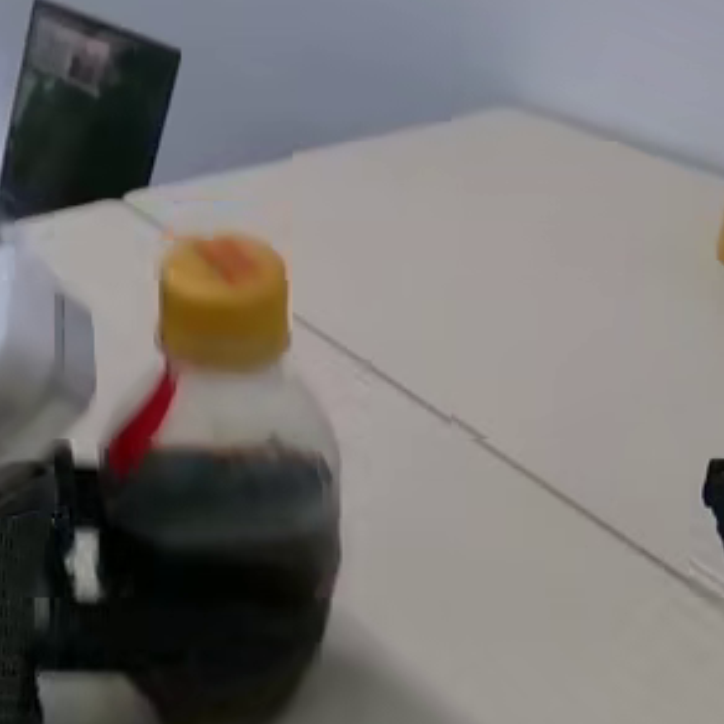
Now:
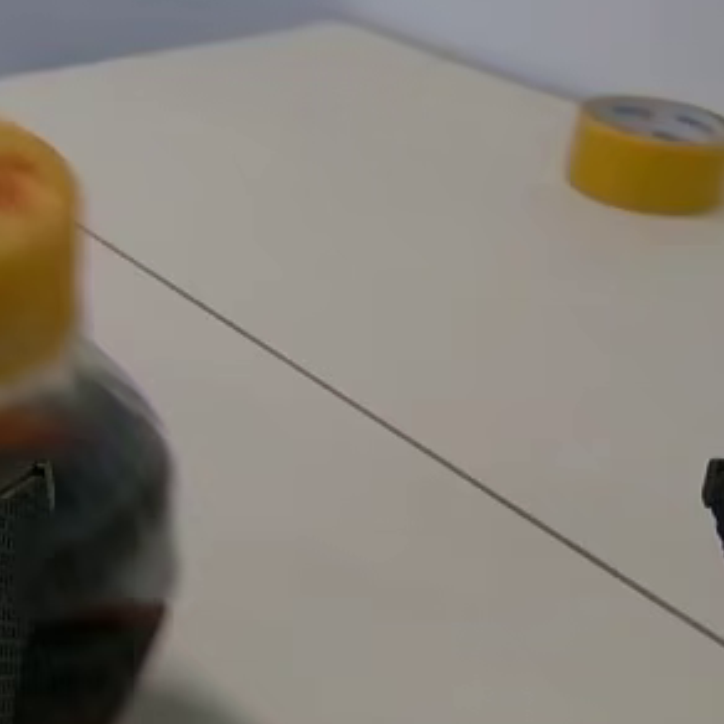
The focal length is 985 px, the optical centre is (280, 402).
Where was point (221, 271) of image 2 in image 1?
[407, 347]
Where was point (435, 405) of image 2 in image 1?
[591, 466]
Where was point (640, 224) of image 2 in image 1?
out of view
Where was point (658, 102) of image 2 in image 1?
out of view
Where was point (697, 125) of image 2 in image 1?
out of view
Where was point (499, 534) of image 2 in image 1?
[644, 575]
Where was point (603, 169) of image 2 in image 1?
out of view
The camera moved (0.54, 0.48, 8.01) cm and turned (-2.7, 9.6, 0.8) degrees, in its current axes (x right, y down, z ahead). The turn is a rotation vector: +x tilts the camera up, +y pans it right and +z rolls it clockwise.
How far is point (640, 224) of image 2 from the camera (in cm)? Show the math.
Same point in image 1: out of view, so can't triangulate
Depth by eye ≈ 51.0 cm
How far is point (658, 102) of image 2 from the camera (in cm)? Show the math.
Same point in image 1: out of view, so can't triangulate
Depth by eye ≈ 55.2 cm
